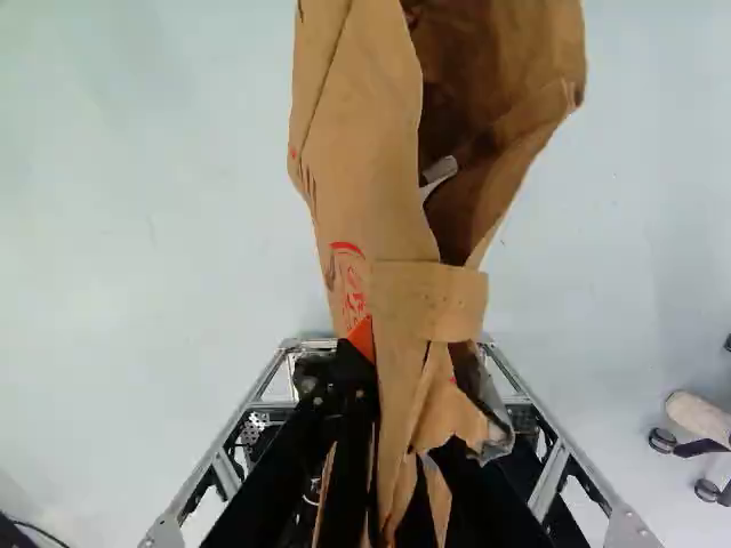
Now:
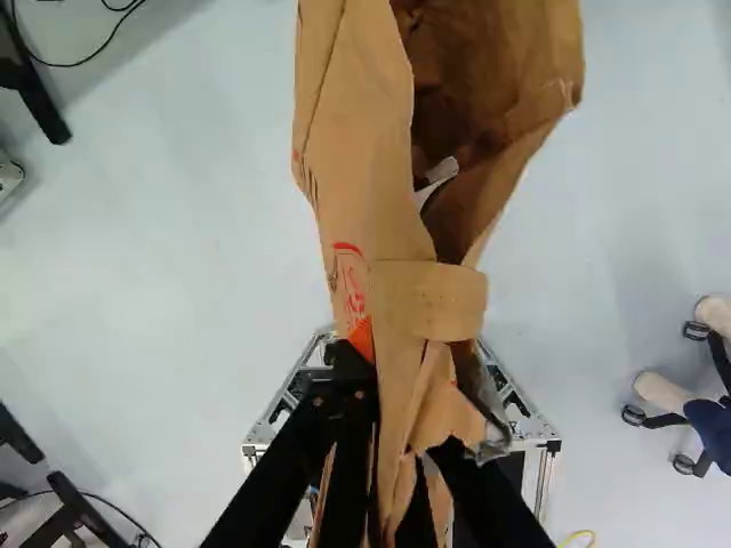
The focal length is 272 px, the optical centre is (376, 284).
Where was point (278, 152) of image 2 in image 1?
[231, 99]
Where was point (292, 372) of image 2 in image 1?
[238, 415]
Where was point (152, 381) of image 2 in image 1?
[78, 400]
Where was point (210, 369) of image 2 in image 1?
[150, 386]
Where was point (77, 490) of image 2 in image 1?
[8, 518]
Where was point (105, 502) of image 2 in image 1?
[42, 533]
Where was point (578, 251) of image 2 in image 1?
[619, 246]
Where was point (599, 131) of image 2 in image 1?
[654, 93]
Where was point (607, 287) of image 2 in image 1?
[648, 291]
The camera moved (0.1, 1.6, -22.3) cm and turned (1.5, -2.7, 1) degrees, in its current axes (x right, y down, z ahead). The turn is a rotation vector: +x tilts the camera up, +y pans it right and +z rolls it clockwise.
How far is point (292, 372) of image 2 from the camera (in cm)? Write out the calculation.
In image 1: (238, 415)
Lens distortion: small
With the camera's turn undone = (238, 415) rotated by (-1.5, 2.7, -1) degrees = (254, 423)
Shift in y = 423 - 372 = 51 px
Pixels from centre = 423 - 284 = 139 px
Depth = (focal length * move down - pixels from centre * move ahead) / shift = (272 * 1.6 - 139 * (-22.3)) / 51 = (435.2 - (-3099.7)) / 51 = 3534.9 / 51 = 69.3 cm
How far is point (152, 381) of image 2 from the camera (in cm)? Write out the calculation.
In image 1: (78, 400)
Lens distortion: too large to triangulate
Depth: about 113.1 cm
